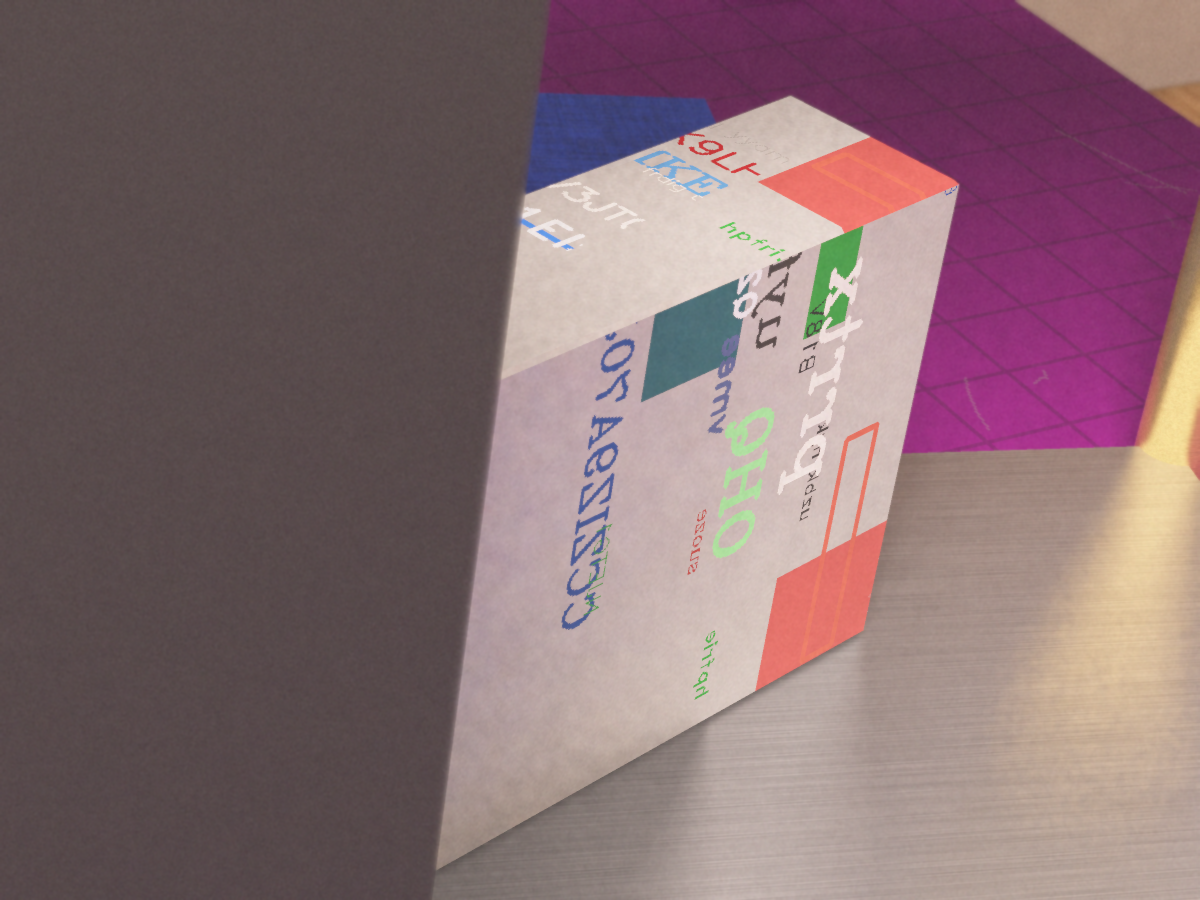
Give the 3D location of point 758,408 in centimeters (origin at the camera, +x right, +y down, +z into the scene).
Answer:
(2.6, -0.7, 52.0)

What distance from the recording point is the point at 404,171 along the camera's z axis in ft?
0.81

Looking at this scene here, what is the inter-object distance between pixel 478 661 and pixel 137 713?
0.23m

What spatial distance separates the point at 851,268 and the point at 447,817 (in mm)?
112

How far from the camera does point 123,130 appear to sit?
0.23m

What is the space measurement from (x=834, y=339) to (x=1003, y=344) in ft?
0.66

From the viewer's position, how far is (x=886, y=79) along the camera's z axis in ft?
2.74

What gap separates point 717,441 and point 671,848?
6.9 centimetres

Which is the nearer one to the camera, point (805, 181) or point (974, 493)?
point (805, 181)

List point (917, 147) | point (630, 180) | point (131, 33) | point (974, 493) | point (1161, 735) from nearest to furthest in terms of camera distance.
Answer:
point (131, 33) < point (630, 180) < point (1161, 735) < point (974, 493) < point (917, 147)

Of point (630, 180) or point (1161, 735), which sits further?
point (1161, 735)

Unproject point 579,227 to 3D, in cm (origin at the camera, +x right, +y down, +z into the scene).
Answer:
(-0.3, -3.6, 50.3)

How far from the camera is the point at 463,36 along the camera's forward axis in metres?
0.24

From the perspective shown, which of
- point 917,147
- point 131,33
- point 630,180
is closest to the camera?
point 131,33

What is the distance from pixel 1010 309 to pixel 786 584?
20.1cm

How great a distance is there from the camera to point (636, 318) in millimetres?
481

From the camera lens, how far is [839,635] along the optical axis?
57.9 cm

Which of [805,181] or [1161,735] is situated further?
[1161,735]

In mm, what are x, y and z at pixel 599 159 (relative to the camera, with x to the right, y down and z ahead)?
(0, -71, 772)

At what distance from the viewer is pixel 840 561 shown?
566 millimetres

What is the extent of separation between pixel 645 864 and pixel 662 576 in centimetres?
4.8

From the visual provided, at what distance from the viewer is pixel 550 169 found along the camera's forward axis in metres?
0.76

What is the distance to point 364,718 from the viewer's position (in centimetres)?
27.8
